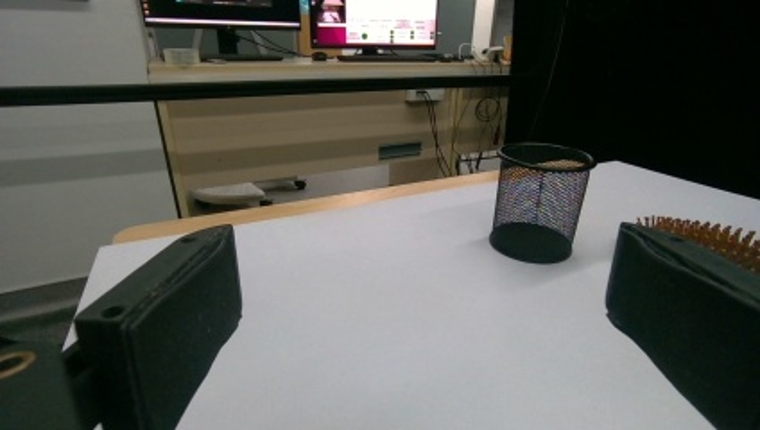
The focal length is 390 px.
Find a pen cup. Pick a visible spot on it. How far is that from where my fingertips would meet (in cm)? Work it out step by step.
Where the fingertips would meet: at (416, 237), depth ≈ 11.2 cm
Pen cup: at (545, 172), depth ≈ 33.5 cm
Ahead = object depth - fingertip depth = 33.5 - 11.2 = 22.3 cm
Right of the fingertips ≈ 13.3 cm
Down from the fingertips ≈ -4.2 cm
Total distance = √(ahead² + right² + down²) = √(22.3² + 13.3² + (-4.2)²) = 26.3 cm
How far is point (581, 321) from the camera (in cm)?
29.5
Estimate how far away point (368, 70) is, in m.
1.509
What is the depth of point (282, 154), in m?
1.504
